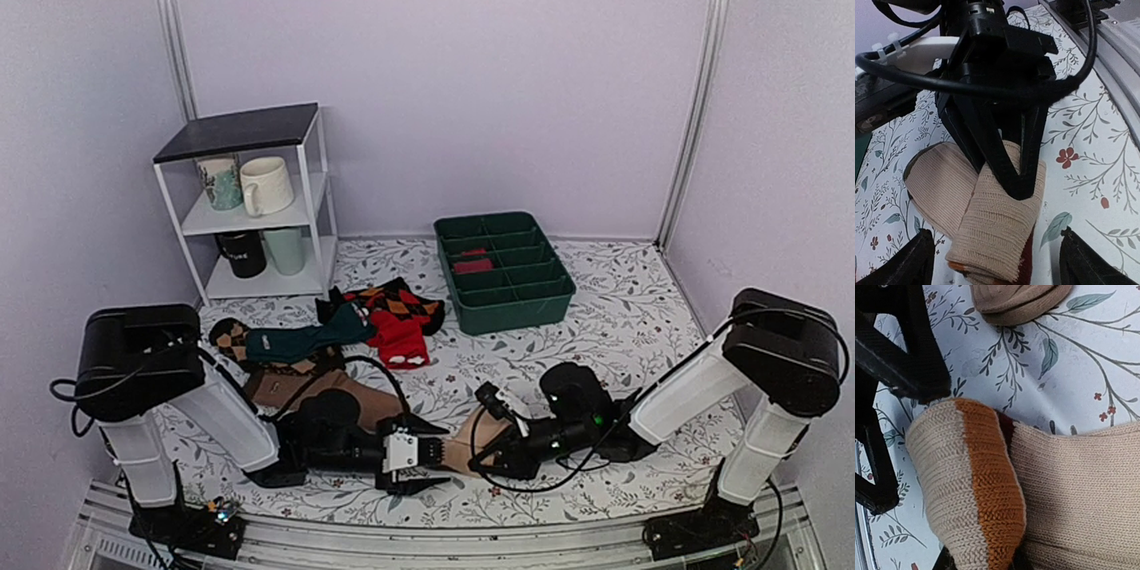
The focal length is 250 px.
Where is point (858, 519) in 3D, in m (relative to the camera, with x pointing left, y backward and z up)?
(0.110, -0.169, -0.074)

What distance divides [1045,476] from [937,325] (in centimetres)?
16.6

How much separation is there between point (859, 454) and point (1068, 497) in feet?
0.600

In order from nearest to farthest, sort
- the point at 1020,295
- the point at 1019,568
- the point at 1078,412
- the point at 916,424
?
the point at 1019,568
the point at 916,424
the point at 1078,412
the point at 1020,295

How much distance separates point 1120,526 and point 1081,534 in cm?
1.5

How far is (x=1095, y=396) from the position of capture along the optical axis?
4.35 inches

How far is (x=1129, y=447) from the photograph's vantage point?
91 mm

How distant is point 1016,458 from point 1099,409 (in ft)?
0.147

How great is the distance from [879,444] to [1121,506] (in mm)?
128

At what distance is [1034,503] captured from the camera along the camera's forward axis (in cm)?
10.4

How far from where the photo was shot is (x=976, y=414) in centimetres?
9.3

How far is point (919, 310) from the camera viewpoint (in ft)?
0.306

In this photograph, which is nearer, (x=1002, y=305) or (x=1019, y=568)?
(x=1019, y=568)

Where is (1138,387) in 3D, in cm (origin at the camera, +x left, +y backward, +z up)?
(-6.4, -10.0, 1.8)

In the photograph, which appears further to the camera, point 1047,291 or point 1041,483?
point 1047,291

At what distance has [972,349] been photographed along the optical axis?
166mm

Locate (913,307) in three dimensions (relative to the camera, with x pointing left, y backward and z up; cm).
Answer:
(3.5, -9.3, 5.1)

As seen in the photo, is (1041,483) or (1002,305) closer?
(1041,483)

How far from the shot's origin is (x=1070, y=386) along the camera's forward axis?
11.9cm

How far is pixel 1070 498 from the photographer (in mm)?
96

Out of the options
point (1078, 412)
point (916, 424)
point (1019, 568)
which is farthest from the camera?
point (1078, 412)

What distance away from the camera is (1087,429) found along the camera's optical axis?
0.352 ft

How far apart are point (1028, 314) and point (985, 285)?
5.9 cm
